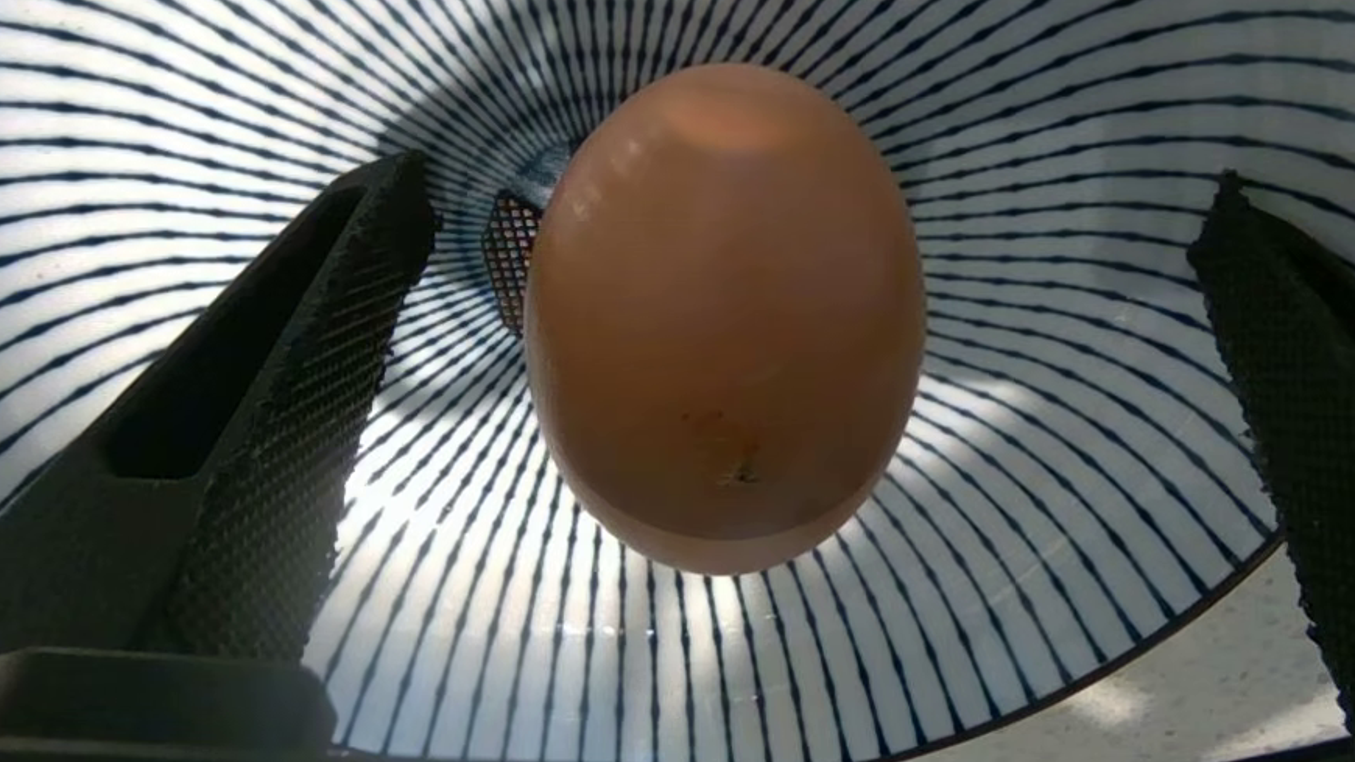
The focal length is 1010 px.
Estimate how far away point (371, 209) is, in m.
0.109
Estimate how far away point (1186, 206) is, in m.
0.123
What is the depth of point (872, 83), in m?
0.125
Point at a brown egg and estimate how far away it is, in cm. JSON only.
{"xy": [725, 270], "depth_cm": 9.6}
